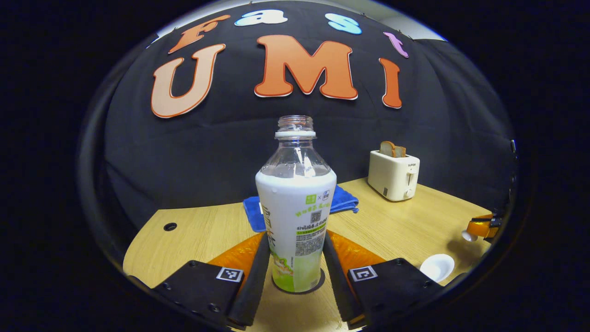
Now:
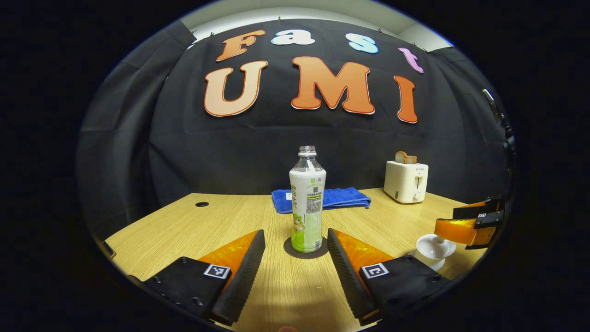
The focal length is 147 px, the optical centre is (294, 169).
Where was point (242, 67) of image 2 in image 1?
[194, 54]
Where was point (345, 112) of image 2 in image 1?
[323, 98]
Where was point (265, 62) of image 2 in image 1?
[223, 45]
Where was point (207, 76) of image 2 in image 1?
[155, 72]
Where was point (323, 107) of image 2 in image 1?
[295, 93]
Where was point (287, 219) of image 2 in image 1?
hidden
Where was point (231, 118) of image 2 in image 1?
[182, 117]
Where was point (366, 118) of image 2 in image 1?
[348, 104]
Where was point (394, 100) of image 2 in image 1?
[379, 84]
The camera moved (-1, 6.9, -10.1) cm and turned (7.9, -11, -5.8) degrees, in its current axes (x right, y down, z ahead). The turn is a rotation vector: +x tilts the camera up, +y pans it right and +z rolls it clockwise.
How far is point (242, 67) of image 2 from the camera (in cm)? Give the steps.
Match in image 1: (194, 54)
Lens distortion: too large to triangulate
Estimated depth ~ 51.0 cm
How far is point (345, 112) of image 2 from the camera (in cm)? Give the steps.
Match in image 1: (323, 98)
Lens distortion: too large to triangulate
Estimated depth ~ 53.8 cm
